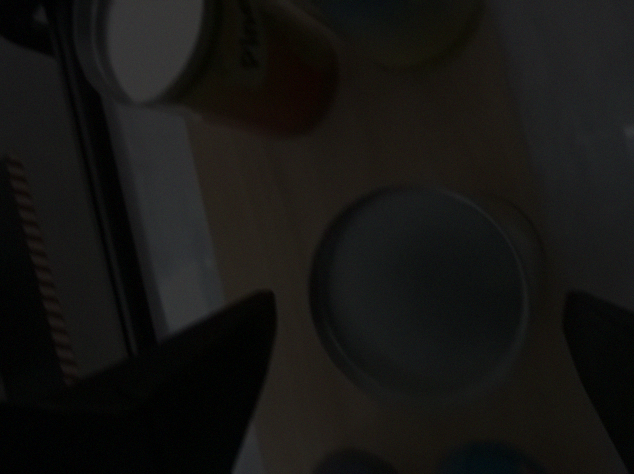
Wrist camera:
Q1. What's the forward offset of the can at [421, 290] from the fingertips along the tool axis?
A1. 0.021 metres

